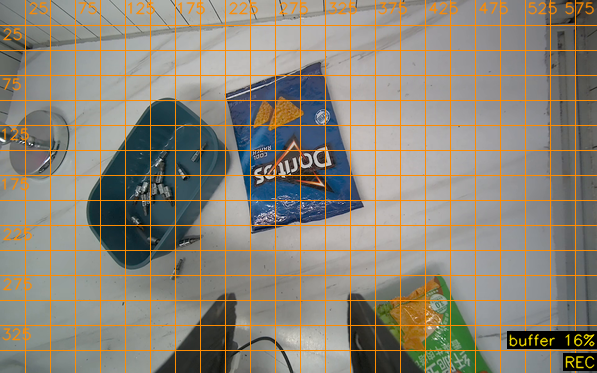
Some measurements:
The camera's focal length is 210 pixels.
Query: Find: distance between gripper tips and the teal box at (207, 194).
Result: Roughly 0.291 m
